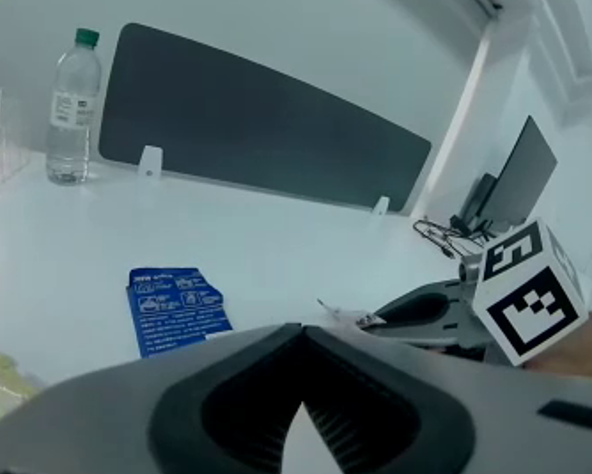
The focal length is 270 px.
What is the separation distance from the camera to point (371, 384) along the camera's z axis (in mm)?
69

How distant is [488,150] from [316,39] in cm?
83.0

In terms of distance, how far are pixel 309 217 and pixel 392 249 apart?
19.1 centimetres

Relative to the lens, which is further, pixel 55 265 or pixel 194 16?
pixel 194 16

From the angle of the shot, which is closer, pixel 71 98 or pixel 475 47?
pixel 71 98

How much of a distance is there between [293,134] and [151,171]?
11.17 inches

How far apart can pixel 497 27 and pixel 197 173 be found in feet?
4.726

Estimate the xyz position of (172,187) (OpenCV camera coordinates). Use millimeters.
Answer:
(-220, -84, 447)

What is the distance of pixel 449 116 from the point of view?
1.031 metres

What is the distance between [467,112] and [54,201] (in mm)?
1417

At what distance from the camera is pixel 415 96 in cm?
90.4

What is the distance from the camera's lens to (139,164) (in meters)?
0.429

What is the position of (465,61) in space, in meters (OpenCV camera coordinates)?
(0.761, -0.761, 0.910)

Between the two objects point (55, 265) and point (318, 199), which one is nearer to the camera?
point (55, 265)

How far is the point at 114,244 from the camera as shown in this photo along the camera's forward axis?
0.272 meters

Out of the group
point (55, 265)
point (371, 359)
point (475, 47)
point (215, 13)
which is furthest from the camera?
point (475, 47)

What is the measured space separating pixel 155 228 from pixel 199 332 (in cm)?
17.7

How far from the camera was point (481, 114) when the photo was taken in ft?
3.117

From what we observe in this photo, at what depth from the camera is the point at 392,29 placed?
2.378 ft

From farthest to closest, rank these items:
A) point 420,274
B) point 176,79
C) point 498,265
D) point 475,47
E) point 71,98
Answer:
point 475,47 > point 420,274 > point 176,79 > point 71,98 > point 498,265

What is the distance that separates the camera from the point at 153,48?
1.097 feet

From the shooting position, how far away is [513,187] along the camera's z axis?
0.788 m

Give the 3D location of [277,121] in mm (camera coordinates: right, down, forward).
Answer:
(-37, -224, 490)
